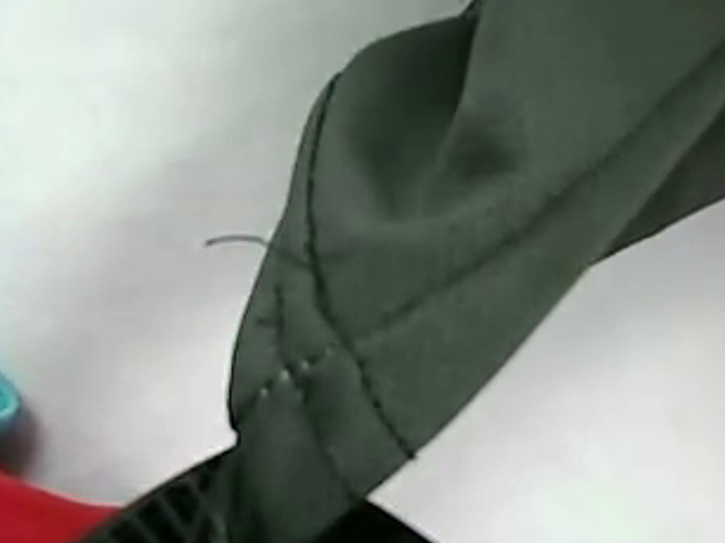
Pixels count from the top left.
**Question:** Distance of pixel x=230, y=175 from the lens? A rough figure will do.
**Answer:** Around 18 cm.

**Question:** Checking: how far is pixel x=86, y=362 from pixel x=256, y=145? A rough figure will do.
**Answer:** Best guess: 5 cm.

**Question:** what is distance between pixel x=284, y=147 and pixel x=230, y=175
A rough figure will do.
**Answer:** My estimate is 1 cm.

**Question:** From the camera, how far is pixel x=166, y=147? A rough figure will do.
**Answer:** 18 cm from the camera.

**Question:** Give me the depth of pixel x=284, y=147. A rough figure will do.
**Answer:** 18 cm, roughly.

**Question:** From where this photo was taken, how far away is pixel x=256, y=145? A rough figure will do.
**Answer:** 18 cm, roughly.

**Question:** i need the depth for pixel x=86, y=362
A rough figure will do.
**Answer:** About 19 cm.

